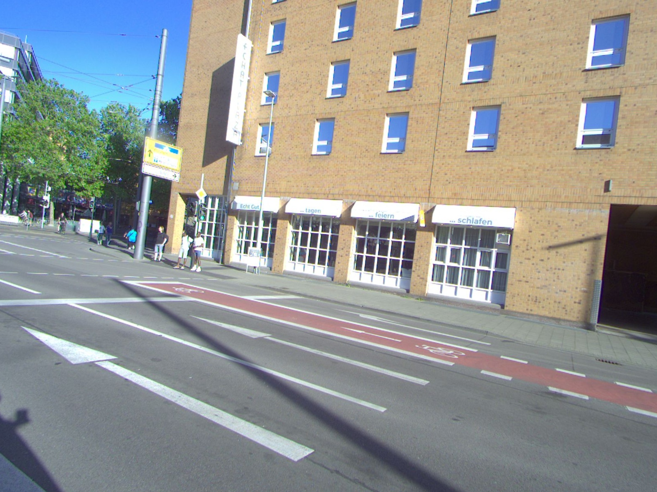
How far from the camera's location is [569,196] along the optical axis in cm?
1464

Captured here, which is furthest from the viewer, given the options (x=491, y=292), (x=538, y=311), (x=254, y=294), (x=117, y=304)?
(x=491, y=292)

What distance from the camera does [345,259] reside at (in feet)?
63.3

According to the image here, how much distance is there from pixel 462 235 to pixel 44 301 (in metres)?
14.4

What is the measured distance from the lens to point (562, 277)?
47.8ft

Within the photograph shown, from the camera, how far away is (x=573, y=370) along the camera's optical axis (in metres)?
7.89

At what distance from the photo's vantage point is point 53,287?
941 cm

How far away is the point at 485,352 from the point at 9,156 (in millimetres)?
64657

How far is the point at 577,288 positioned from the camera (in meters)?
14.3

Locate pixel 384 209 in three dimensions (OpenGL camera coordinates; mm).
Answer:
(2474, 1559, -18086)

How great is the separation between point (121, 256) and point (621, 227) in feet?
82.4

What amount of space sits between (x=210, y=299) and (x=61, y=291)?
10.9 ft

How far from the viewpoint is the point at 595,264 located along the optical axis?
46.1 ft

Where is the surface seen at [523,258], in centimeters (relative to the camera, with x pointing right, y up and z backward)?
(737, -46, -1527)

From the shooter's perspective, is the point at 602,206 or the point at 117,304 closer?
the point at 117,304

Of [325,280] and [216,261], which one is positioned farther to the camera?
[216,261]

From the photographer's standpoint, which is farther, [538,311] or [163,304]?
[538,311]

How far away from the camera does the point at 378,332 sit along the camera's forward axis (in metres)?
9.23

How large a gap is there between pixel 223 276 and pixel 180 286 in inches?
199

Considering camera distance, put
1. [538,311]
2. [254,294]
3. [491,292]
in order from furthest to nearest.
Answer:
[491,292] → [538,311] → [254,294]

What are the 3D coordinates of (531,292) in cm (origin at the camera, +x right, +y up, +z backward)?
(758, -169, -1504)

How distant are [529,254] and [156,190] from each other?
33786 mm

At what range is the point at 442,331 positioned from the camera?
35.6 feet
